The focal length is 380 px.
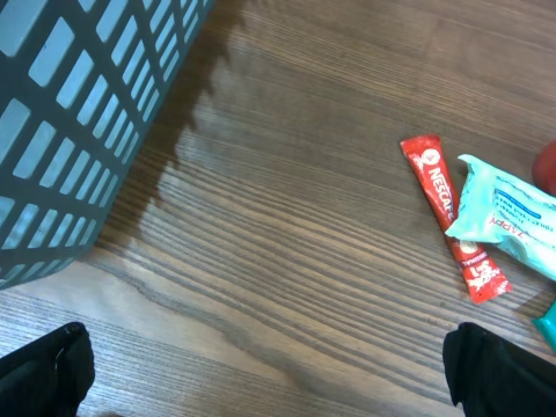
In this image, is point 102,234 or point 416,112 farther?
point 416,112

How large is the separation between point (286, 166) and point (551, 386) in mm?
288

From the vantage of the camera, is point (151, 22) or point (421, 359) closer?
point (151, 22)

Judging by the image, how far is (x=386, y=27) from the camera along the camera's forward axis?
36.9cm

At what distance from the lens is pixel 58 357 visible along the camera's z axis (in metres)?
0.080

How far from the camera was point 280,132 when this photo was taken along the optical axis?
346 millimetres

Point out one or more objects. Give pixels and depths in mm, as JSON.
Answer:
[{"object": "sachet", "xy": [447, 209], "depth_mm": 327}]

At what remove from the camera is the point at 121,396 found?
1.001 ft

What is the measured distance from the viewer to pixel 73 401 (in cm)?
8.7

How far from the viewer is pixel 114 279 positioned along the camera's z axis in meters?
0.318

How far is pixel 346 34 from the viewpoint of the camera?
1.198ft

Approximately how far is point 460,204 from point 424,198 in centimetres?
3.2

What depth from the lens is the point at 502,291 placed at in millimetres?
321

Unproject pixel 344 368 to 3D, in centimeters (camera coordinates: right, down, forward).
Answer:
(5.6, 13.6, 31.8)

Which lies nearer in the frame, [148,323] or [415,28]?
[148,323]

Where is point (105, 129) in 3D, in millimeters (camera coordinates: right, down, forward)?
(-108, -50, 233)

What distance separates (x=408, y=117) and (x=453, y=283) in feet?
0.515

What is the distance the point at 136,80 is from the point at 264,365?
0.241 m
